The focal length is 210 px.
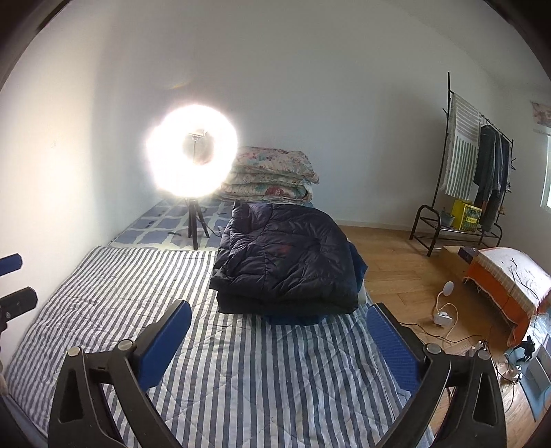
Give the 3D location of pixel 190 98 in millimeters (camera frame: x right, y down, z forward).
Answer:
(-678, -1086, 1313)

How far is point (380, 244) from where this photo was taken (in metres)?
1.59

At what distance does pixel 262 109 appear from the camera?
4.618 ft

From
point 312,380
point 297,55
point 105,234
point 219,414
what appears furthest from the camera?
point 297,55

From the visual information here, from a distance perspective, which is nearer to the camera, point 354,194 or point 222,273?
point 222,273

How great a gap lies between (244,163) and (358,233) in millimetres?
1123

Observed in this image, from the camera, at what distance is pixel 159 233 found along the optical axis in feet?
2.75

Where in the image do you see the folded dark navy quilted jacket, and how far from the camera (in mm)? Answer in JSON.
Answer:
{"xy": [286, 262], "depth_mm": 425}

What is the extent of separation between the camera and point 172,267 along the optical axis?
0.61 metres

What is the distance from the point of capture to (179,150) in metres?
0.61

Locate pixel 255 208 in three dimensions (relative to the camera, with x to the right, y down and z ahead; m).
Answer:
(-0.061, -0.079, 0.576)

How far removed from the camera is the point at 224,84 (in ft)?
4.24

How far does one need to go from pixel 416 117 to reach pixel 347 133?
29.69 inches

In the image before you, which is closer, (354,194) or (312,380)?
(312,380)

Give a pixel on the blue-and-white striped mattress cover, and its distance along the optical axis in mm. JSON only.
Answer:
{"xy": [241, 372], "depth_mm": 337}

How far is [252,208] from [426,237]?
1879 mm

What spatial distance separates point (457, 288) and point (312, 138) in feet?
5.10

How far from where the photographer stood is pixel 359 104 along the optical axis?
1397 mm

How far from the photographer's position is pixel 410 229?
1.91m
